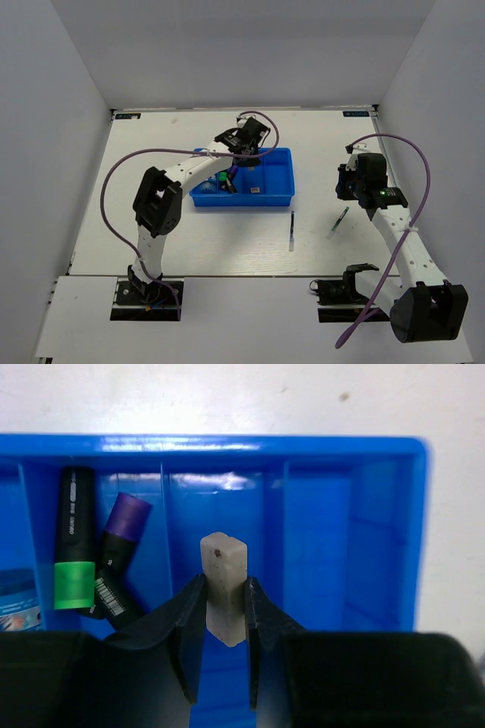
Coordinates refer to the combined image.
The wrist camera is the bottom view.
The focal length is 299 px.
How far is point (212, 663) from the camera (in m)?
0.273
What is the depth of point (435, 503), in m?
0.296
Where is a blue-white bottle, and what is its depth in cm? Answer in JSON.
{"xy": [15, 600], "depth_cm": 19.0}
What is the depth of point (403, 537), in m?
0.209
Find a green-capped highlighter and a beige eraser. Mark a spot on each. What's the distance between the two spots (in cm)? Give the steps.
Green-capped highlighter: at (74, 549), depth ≈ 21.0 cm
Beige eraser: at (225, 562), depth ≈ 12.9 cm
Gap across the image ≈ 11.0 cm
Depth gap = 21.0 - 12.9 = 8.1 cm
Straight-line distance = √(gap across the image² + depth gap²) = √(11.0² + 8.1²) = 13.7 cm
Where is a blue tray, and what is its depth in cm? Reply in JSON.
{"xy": [228, 444], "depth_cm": 16.9}
